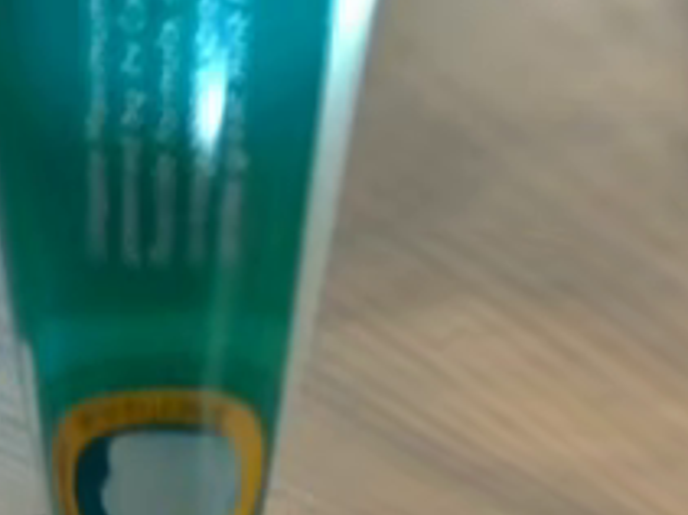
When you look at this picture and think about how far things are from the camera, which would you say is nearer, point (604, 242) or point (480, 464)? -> point (604, 242)
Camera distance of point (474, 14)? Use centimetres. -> 11.2
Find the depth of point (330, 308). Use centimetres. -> 13.4
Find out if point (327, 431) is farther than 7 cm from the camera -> yes
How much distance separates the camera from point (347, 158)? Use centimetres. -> 12.0
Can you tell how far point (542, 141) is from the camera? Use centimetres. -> 12.4
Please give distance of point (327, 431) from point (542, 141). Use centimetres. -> 5.0
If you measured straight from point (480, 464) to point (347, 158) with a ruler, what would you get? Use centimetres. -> 5.6
